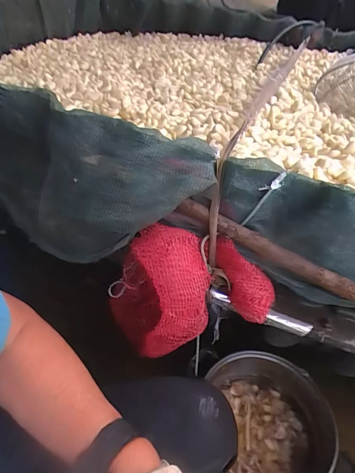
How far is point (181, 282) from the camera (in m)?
0.41
